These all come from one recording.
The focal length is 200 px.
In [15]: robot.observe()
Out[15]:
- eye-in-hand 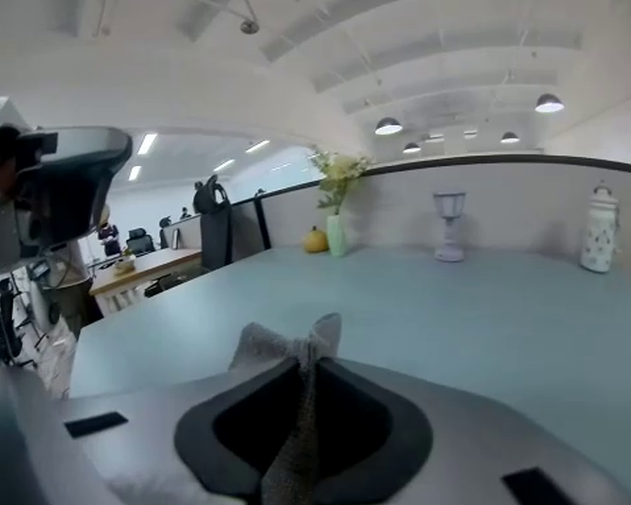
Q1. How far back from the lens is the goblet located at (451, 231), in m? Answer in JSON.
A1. {"value_m": 0.43}

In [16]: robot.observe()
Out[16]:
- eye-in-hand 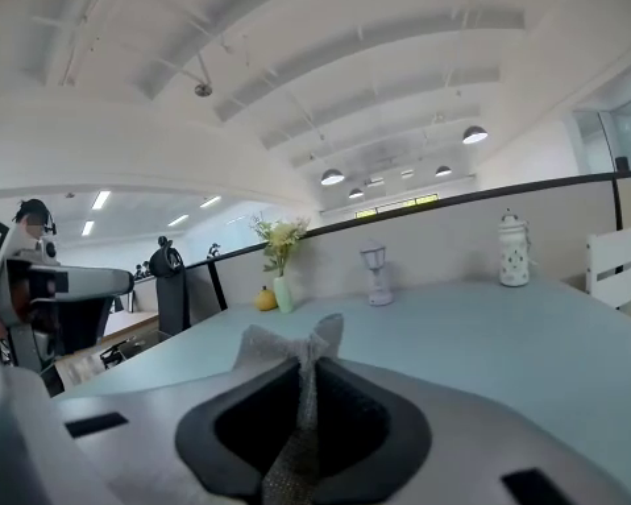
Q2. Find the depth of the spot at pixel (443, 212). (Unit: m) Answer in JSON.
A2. {"value_m": 0.55}

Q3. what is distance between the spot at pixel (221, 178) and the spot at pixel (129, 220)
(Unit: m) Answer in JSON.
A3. {"value_m": 3.19}

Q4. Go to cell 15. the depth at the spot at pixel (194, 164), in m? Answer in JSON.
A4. {"value_m": 4.70}

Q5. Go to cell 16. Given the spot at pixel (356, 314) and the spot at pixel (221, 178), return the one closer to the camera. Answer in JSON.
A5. {"value": "spot at pixel (356, 314)"}

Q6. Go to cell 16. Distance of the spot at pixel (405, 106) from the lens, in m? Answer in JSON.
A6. {"value_m": 3.53}

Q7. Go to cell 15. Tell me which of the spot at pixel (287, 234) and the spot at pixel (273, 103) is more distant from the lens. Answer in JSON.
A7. {"value": "spot at pixel (273, 103)"}

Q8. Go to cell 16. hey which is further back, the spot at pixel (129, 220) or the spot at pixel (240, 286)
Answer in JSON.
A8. {"value": "spot at pixel (129, 220)"}

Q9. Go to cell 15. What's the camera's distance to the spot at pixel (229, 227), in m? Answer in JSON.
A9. {"value_m": 0.82}

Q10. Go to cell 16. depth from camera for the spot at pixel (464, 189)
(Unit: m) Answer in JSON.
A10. {"value_m": 4.97}

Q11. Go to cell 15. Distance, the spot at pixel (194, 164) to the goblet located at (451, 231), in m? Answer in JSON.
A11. {"value_m": 6.09}

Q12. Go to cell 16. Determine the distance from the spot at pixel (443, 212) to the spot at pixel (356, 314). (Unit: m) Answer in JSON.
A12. {"value_m": 0.40}

